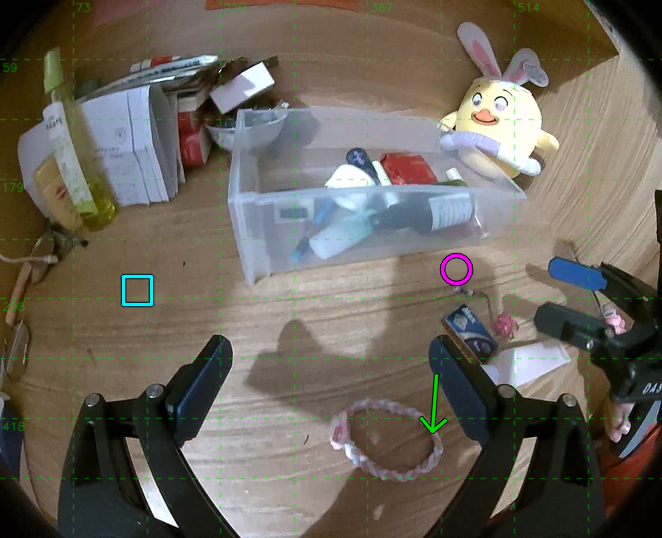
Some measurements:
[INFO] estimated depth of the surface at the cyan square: 0.164 m
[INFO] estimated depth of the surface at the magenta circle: 0.216 m
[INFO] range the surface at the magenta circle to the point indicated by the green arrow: 0.146 m
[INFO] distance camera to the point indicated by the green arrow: 0.124 m
